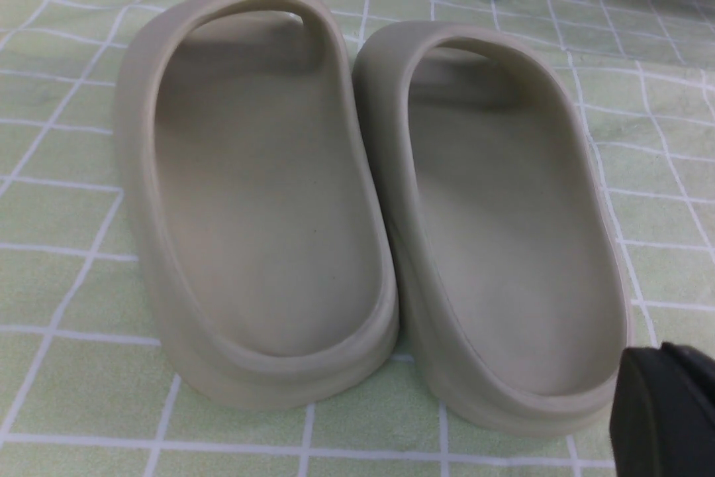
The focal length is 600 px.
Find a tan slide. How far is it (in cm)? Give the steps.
Location: (254, 207)
Edges: (133, 226), (370, 175)
Span in pixels = sqrt((370 - 133)**2 + (226 - 175)**2) = 242 px
True span ~ 9.4 cm
Distance from the camera = focal length * true span / span in pixels = 600 * 9.4 / 242 = 23.3 cm
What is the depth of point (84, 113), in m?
0.299
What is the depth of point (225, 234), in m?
0.242
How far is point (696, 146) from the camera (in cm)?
37.8
